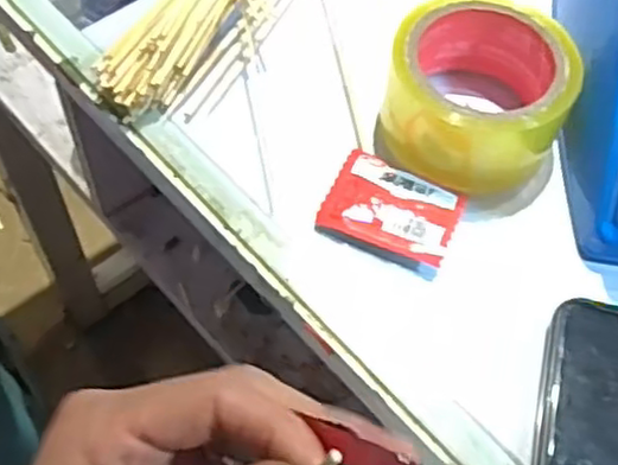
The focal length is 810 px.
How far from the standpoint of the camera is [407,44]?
0.433m

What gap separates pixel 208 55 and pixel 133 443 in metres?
0.325

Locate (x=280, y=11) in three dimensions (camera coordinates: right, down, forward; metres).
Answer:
(-0.018, -0.140, 0.512)

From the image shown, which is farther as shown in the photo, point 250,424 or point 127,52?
point 127,52

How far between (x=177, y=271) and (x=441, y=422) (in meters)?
0.279

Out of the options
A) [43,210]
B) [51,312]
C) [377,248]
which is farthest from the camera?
[51,312]

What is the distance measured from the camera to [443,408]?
38.4 cm

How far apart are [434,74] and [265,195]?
0.432ft

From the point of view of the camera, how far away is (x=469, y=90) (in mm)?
491

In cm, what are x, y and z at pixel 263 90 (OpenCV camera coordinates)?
(-2.7, -8.5, 48.5)

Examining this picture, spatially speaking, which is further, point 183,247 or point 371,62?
point 183,247

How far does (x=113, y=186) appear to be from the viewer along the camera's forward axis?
0.602 m

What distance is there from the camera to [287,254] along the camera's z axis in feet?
1.386

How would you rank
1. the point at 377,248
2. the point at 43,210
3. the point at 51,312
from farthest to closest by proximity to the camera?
the point at 51,312
the point at 43,210
the point at 377,248

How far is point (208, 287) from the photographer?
0.592 metres

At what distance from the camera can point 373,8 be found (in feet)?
1.748

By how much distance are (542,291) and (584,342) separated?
0.131 feet

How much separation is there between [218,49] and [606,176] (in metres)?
0.236

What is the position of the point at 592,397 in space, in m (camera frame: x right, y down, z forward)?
(0.131, 0.077, 0.373)

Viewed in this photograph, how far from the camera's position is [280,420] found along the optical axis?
202 millimetres

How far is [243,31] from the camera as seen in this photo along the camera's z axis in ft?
1.641

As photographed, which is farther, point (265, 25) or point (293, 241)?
point (265, 25)

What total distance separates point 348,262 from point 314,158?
72mm
